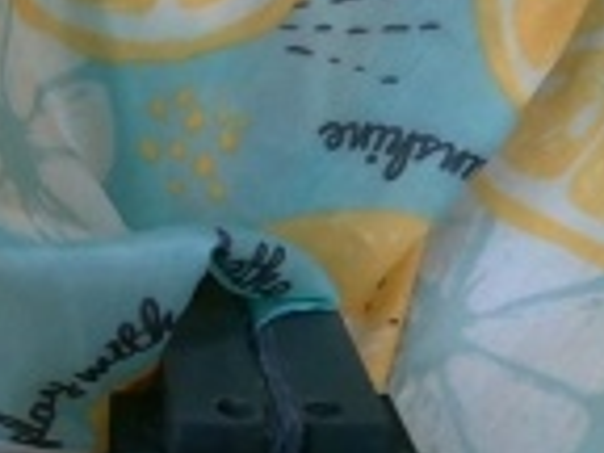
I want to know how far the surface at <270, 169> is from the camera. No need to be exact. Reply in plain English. About 11 cm.
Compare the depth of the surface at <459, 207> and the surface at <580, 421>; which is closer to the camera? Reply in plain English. I'd say the surface at <580, 421>.
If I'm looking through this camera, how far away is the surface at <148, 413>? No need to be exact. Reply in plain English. The surface at <148, 413> sits about 9 cm away.
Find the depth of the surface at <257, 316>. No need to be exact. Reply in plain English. The surface at <257, 316> sits about 10 cm away.
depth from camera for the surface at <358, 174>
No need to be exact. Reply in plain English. Looks like 12 cm.
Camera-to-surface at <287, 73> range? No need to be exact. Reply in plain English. It's roughly 13 cm from the lens.
